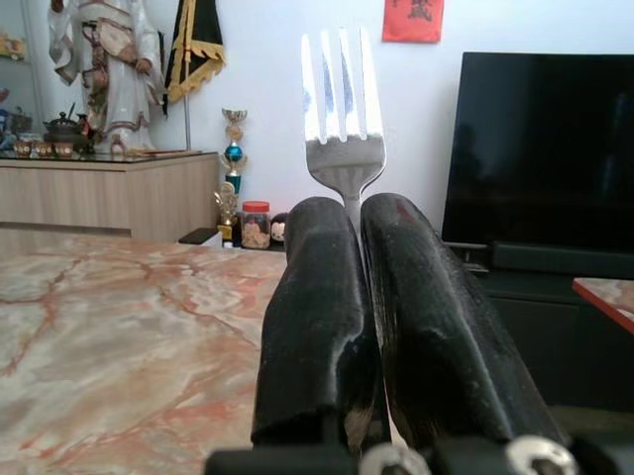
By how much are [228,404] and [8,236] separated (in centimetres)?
106.8

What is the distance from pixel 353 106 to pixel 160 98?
154.4 centimetres

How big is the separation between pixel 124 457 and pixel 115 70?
1.32 meters

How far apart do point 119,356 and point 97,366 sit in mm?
25

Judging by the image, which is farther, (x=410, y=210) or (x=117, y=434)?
(x=117, y=434)

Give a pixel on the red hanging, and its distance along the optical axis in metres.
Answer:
[410,21], 1.324 metres

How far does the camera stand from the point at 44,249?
845 mm

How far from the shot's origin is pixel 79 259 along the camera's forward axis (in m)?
0.79

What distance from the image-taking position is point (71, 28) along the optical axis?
127.1 centimetres

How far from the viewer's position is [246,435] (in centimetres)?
34.5

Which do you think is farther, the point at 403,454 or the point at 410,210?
the point at 410,210

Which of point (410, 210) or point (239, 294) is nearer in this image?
point (410, 210)

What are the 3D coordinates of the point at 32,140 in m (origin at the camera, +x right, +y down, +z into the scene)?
(-0.798, -0.261, 1.110)

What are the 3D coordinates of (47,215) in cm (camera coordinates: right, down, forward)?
(-72.8, -4.7, 106.9)

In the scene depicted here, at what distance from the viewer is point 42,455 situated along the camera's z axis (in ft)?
1.04

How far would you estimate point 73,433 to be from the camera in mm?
341

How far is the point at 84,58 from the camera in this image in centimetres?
128.9

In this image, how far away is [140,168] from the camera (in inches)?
41.48
